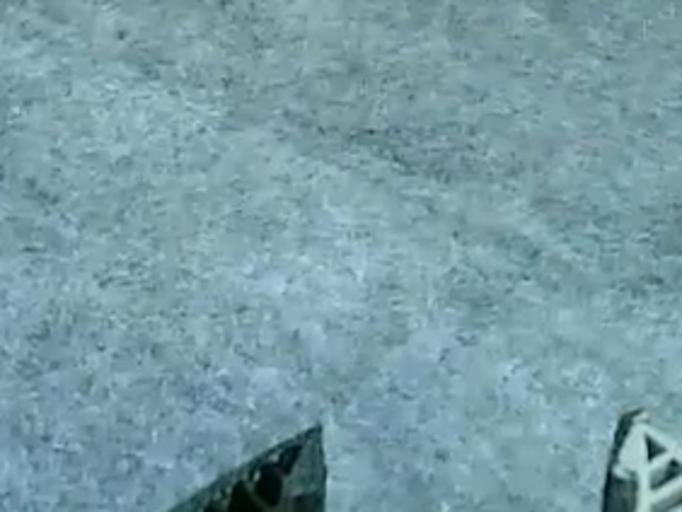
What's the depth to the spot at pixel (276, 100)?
22.4 centimeters
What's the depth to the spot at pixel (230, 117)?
22.2 centimeters
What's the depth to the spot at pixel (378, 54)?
22.9 centimeters
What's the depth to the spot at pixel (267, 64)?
22.9 centimeters
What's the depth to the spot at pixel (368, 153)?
21.5 centimeters
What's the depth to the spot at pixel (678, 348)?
18.8 centimeters
